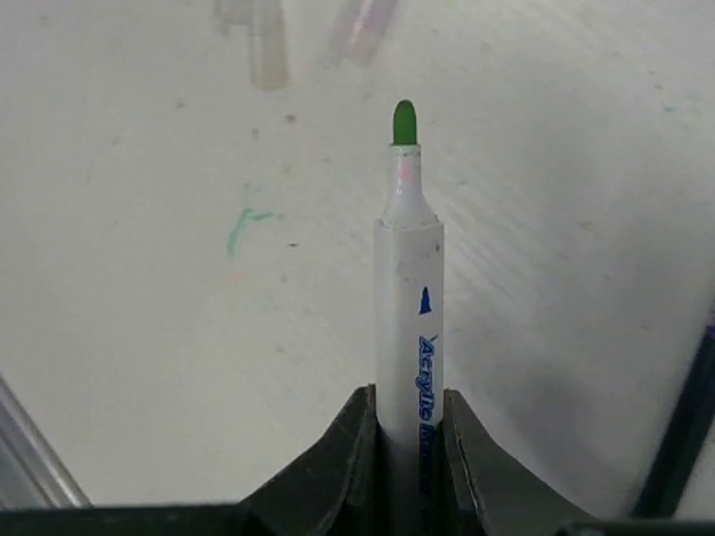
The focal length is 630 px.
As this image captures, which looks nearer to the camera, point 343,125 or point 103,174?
point 343,125

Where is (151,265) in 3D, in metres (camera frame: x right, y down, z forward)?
(-0.077, -0.001, 0.247)

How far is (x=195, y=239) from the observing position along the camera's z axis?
23.4 cm

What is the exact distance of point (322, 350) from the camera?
0.677ft

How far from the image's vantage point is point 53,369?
0.282 meters

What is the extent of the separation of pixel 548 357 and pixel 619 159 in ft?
0.179

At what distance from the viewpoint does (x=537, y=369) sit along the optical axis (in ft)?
0.551

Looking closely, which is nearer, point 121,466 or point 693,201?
point 693,201

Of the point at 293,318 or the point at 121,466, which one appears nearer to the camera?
the point at 293,318

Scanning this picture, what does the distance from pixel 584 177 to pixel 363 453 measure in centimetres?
9.9

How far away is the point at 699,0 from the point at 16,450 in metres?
0.315

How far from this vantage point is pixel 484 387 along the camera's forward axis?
0.579 feet

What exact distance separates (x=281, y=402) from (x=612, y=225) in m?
0.122

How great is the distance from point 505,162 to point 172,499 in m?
0.179

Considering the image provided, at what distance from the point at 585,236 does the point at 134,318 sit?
17.5cm

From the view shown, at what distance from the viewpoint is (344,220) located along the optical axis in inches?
7.87

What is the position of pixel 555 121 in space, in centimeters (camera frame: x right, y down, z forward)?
(5.2, -3.9, 16.3)

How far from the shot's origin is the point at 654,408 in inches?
5.98

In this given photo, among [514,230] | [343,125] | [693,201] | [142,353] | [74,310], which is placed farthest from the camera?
[74,310]

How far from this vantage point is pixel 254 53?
21.6cm

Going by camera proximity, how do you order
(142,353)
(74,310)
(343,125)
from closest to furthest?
(343,125), (142,353), (74,310)

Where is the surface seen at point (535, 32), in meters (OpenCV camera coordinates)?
(0.047, -0.062, 0.165)

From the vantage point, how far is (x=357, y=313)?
0.651 feet
